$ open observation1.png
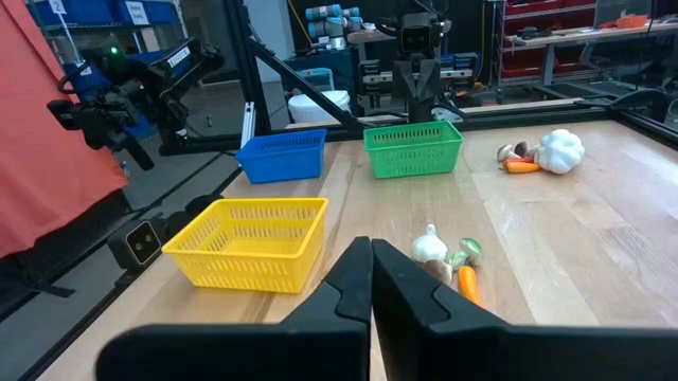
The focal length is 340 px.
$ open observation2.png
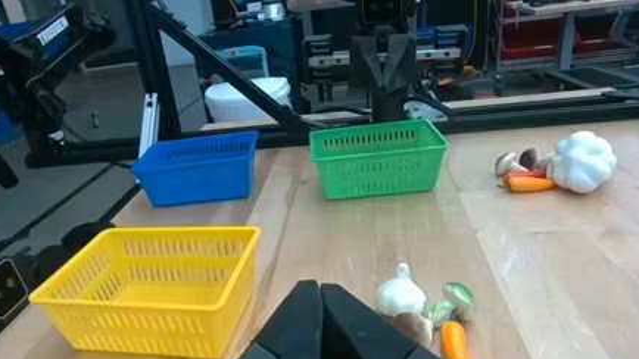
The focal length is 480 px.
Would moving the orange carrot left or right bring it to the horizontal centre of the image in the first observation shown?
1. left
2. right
1. left
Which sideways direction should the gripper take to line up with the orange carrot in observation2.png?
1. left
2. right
2. right
